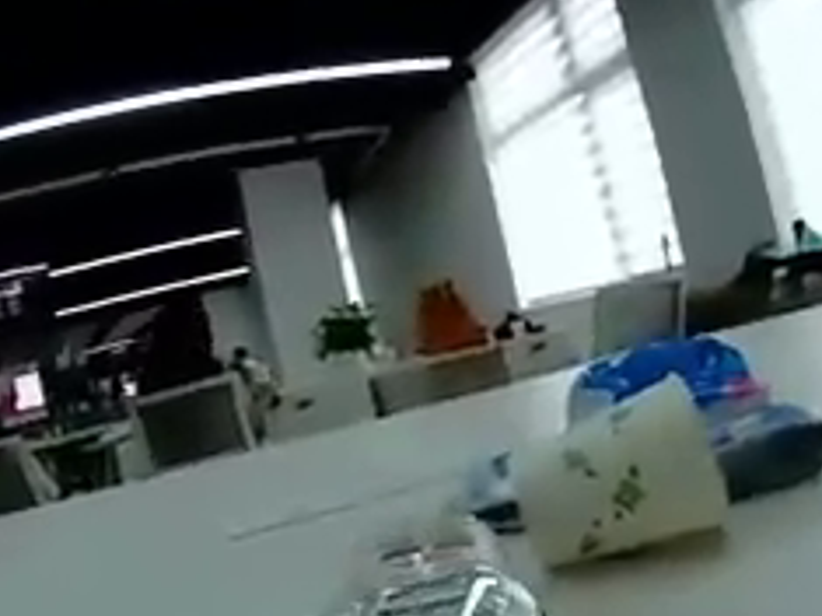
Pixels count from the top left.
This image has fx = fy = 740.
Q: Tell me: right or left, which way does the white paper cup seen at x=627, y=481 have to move to be centred across the width of the photo?
A: Left.
Q: Does the white paper cup measure less than 4.8 centimetres in width? Yes or no?
A: No.
